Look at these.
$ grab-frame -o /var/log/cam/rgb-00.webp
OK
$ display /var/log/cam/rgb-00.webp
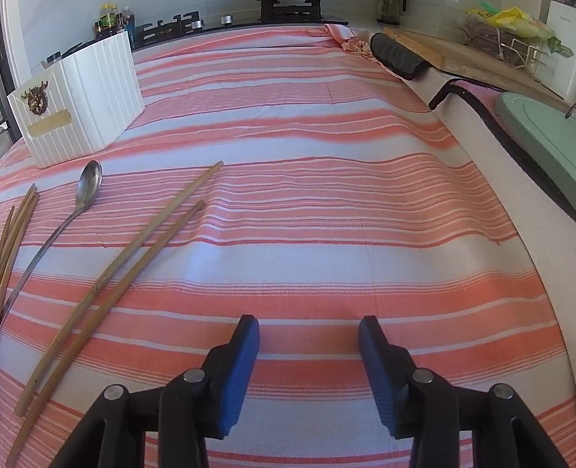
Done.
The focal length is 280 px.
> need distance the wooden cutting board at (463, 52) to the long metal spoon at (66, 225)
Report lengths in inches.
approx. 20.0 inches
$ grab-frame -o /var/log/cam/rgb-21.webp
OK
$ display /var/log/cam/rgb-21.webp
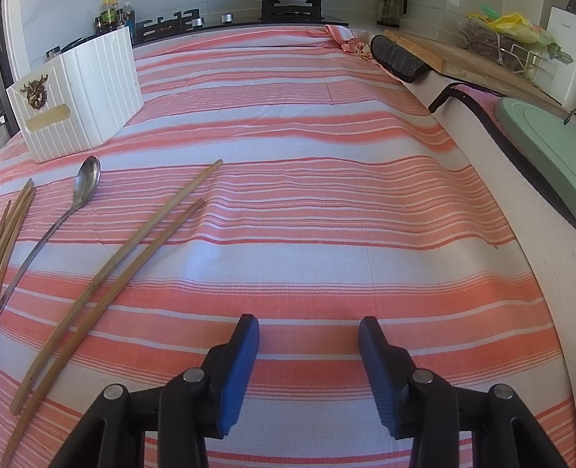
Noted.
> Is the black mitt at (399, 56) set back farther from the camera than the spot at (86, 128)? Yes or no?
yes
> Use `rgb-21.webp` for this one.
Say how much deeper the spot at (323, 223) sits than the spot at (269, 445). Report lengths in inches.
approx. 3.0 inches
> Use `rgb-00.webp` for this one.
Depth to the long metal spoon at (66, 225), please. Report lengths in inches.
approx. 7.0 inches
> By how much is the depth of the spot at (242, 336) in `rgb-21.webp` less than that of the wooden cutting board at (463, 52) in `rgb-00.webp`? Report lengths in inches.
7.1 inches
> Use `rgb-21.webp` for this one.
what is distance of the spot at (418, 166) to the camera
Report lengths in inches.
approx. 7.4 inches
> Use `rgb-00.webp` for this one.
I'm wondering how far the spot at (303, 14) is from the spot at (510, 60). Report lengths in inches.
approx. 23.1 inches
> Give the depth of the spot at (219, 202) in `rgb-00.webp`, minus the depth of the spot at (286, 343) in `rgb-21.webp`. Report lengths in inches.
2.5 inches
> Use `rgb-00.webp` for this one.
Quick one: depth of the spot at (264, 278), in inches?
approx. 5.4 inches
